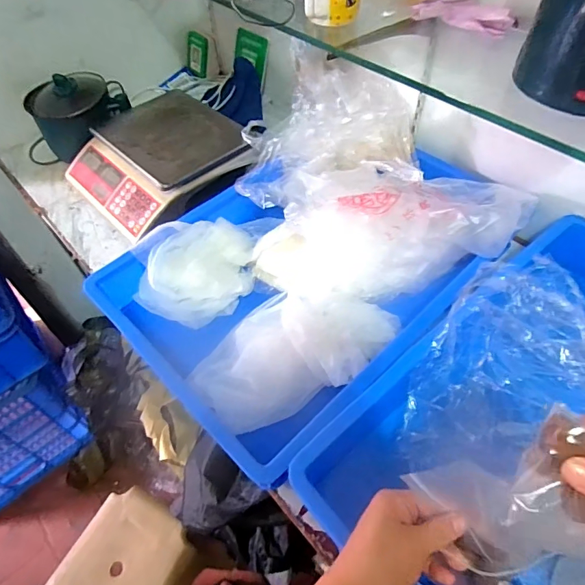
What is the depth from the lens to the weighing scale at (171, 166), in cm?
85.6
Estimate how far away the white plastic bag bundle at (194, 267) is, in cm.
69.9
